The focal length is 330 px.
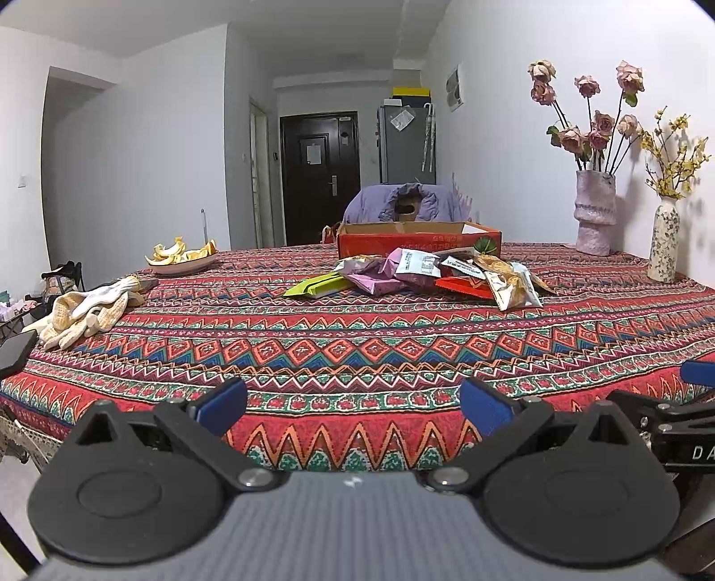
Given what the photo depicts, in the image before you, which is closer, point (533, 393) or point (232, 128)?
point (533, 393)

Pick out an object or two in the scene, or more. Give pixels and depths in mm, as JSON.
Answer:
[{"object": "open red cardboard box", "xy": [416, 239], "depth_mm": 616}, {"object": "golden chip bag", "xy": [514, 284], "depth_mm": 399}, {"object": "purple jacket", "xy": [368, 204], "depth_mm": 1516}, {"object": "green packet", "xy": [317, 286], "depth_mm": 484}]

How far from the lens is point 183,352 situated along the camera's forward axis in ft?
1.053

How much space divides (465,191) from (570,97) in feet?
4.726

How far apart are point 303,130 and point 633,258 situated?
15.744 ft

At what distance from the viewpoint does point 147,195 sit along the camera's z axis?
2.701 metres

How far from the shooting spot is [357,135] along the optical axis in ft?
14.980

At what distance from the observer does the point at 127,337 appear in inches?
14.00

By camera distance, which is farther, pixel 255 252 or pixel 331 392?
pixel 255 252

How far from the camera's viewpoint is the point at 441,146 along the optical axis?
282.4cm

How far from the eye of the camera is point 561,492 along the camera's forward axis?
0.151 ft

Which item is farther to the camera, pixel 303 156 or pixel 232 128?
pixel 303 156

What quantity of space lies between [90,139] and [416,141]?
354.0 centimetres

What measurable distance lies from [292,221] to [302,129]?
56.40 inches

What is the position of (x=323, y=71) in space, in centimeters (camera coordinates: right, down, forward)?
(-45.4, -320.0, 392.7)

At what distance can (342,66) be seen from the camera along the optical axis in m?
3.779

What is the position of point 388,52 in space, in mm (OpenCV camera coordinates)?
(392, -2989, 3253)

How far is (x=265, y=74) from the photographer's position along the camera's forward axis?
11.793ft
